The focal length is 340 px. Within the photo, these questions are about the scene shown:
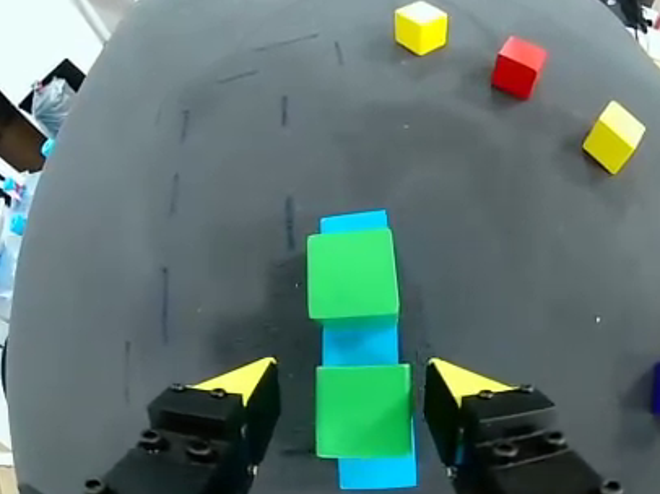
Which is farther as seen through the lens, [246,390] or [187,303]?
[187,303]

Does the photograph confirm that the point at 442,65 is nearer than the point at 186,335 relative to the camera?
No

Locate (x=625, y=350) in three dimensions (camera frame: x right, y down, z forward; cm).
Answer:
(15.8, 5.9, 12.8)

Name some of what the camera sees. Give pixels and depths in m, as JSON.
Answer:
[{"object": "bright green cube", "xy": [363, 410], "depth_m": 0.096}]

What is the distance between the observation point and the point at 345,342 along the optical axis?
13.3 centimetres

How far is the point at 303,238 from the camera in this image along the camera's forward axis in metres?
0.188

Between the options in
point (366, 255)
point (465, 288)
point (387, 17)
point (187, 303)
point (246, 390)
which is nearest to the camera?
point (246, 390)

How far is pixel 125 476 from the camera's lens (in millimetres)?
49

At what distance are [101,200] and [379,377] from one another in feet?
0.842

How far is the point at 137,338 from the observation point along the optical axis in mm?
184

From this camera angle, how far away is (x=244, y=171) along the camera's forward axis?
0.214 meters

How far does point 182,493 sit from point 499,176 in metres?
0.204

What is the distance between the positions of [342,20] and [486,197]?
8.50 inches

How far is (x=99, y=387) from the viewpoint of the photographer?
0.576ft

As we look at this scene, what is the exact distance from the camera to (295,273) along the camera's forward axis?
0.594ft

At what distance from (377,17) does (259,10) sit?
137mm

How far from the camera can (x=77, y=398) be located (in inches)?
6.89

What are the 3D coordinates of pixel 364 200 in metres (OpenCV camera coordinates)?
(0.019, -0.026, 0.190)
